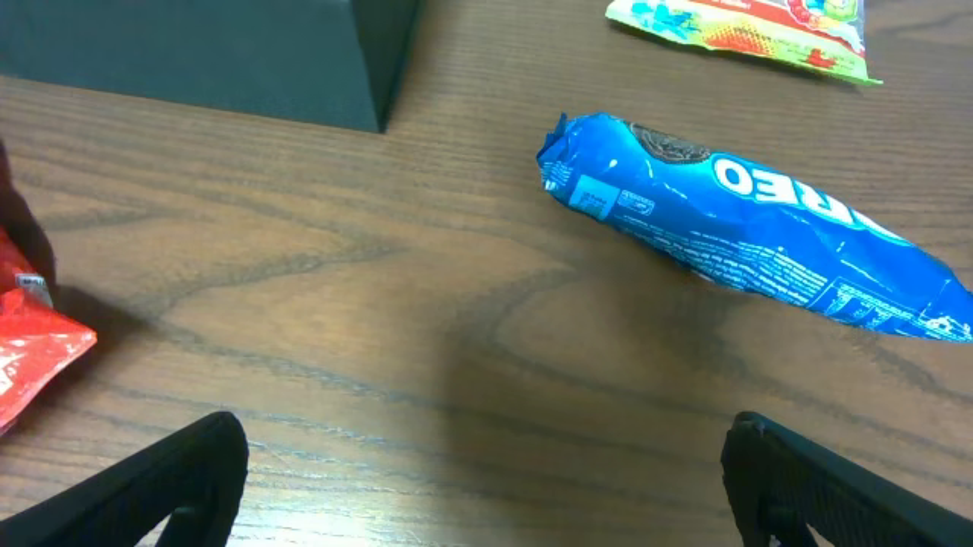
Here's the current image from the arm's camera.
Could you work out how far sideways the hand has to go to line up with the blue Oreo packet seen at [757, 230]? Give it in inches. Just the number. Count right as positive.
+4.2

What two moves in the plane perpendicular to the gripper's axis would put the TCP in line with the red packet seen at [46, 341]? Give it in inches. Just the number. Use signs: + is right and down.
(-6.0, +0.9)

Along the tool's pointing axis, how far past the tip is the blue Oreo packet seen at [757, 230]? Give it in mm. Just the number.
109

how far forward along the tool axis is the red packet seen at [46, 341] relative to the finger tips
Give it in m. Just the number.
0.072

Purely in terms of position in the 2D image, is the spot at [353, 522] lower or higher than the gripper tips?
lower

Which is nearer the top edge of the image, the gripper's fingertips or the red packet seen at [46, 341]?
the red packet seen at [46, 341]

